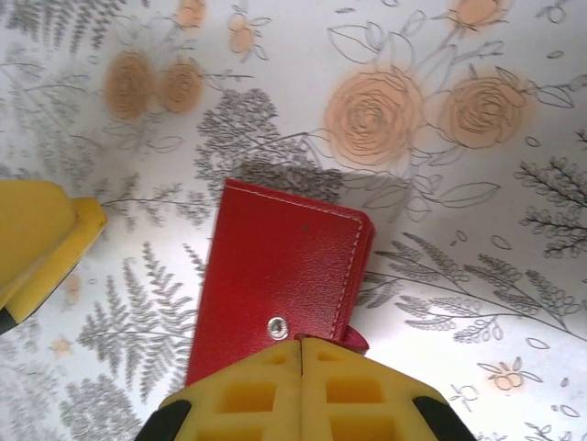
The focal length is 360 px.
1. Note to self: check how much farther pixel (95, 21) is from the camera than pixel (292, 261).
Approx. 8.2 centimetres
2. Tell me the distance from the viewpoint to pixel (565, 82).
Approx. 12.0 centimetres
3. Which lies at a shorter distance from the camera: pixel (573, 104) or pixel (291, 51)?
Pixel (573, 104)
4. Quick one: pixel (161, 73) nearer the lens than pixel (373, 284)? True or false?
False
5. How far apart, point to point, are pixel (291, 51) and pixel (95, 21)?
Approx. 14.1 centimetres
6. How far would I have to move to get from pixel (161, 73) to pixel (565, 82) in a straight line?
Approx. 18.5 centimetres
